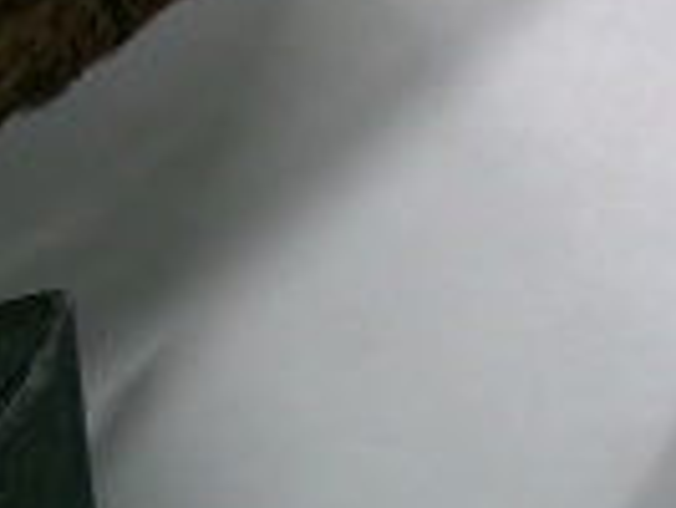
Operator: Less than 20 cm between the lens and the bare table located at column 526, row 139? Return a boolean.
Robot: True
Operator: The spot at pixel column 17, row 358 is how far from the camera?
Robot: 8.1 cm
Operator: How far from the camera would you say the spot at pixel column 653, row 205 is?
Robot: 11.7 cm
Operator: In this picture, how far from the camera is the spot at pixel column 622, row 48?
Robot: 12.9 cm
